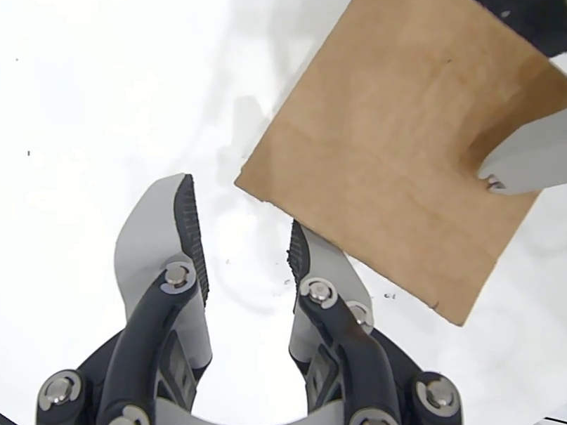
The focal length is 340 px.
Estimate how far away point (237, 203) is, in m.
0.21
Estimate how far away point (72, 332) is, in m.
0.27
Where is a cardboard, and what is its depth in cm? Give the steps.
Location: (373, 152)
Edge pixels: (348, 253), (497, 19)
Size in the image = sqrt((497 - 348)**2 + (253 - 19)**2) = 277 px
True size ~ 8.1 cm
Depth = focal length * true size / size in the image = 340 * 8.1 / 277 = 9.9 cm
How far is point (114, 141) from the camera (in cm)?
20.8
